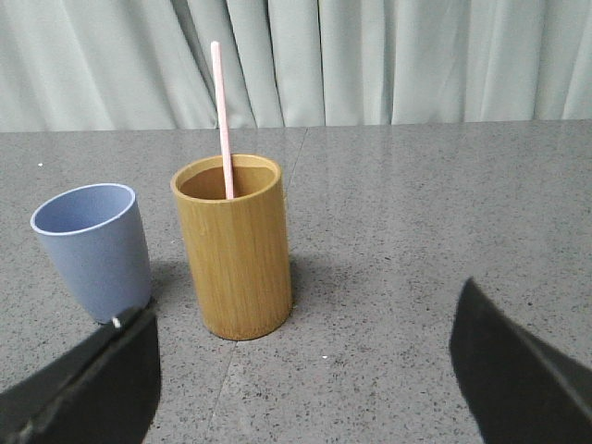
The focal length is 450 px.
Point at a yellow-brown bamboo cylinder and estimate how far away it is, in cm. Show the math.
Location: (236, 244)
Edges: (187, 252), (287, 242)
Size in pixels = √((287 − 187)² + (252 − 242)²) = 100 px
Actual size ≈ 7.7 cm
Distance = focal length × actual size / size in pixels = 450 × 7.7 / 100 = 34.6 cm
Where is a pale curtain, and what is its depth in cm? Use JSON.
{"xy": [416, 55], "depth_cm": 68.8}
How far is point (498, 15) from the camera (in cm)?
64.1
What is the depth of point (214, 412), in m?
0.317
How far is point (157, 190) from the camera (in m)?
0.617
